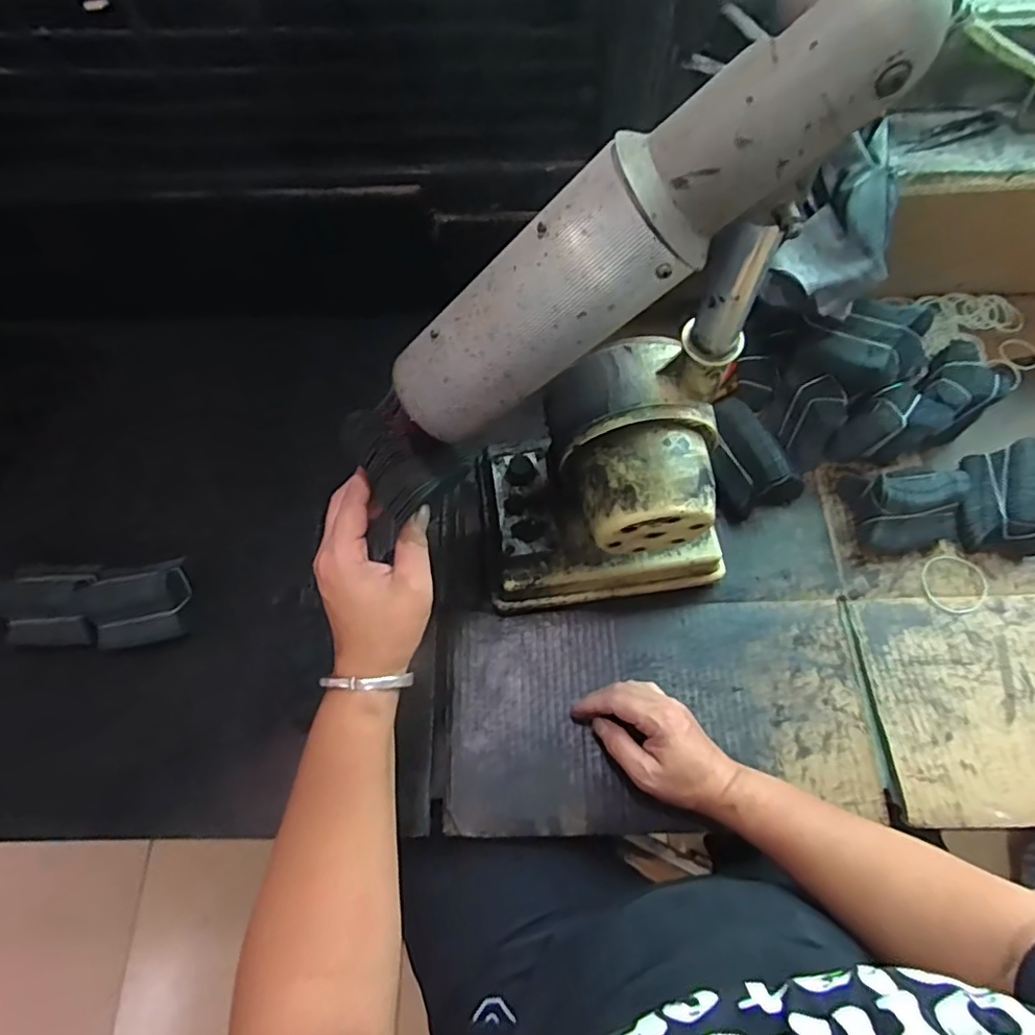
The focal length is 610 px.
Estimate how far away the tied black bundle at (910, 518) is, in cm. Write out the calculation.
Opposite edges: (838, 494), (969, 481)
True size ~ 12.6 cm
Size in pixels = sqrt((969 - 838)**2 + (494 - 481)**2) = 132 px
Distance = focal length * true size / size in pixels = 610 * 12.6 / 132 = 58.2 cm
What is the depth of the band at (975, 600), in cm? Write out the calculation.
Opposite edges: (920, 585), (989, 585)
True size ~ 6.7 cm
Size in pixels = 989 - 920 = 69 px
Distance = focal length * true size / size in pixels = 610 * 6.7 / 69 = 59.2 cm
